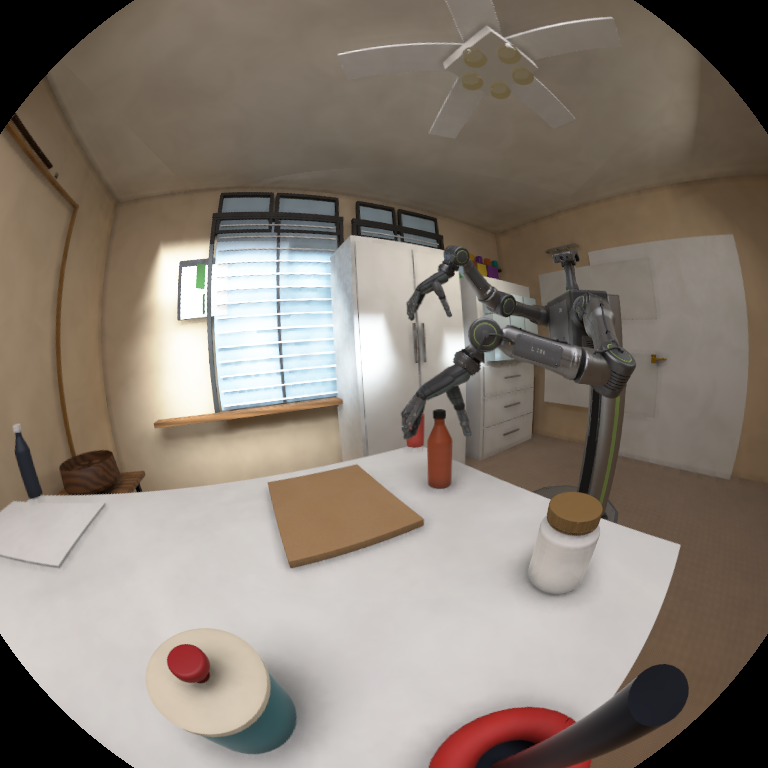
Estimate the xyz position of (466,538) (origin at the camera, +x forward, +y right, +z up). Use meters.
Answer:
(0.425, 0.147, -0.276)

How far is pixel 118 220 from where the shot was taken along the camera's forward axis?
1268mm

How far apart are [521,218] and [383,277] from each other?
222.2cm

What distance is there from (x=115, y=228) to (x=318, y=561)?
9.392ft

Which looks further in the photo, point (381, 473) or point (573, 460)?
point (573, 460)

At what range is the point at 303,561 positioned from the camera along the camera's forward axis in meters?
0.371

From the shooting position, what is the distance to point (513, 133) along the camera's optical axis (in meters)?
1.238

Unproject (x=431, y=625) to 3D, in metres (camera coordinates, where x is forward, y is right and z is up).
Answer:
(0.249, 0.059, -0.302)

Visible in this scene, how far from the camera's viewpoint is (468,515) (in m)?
0.497

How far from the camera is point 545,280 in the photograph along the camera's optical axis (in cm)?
261.3

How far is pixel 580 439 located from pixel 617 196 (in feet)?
8.876

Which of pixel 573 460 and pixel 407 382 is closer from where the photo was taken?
pixel 407 382

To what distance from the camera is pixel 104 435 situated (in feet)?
4.347

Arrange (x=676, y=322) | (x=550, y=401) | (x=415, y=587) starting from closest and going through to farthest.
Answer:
(x=415, y=587) → (x=676, y=322) → (x=550, y=401)

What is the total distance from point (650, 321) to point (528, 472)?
6.046ft

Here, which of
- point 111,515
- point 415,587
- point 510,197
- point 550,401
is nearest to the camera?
point 415,587

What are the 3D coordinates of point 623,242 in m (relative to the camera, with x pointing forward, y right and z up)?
(1.745, 2.379, 1.405)

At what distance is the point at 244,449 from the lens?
2038mm

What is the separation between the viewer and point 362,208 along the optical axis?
2.267 metres

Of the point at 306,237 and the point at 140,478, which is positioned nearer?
the point at 140,478

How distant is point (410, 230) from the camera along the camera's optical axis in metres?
2.495

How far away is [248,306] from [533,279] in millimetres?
3097

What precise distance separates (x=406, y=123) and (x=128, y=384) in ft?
9.226
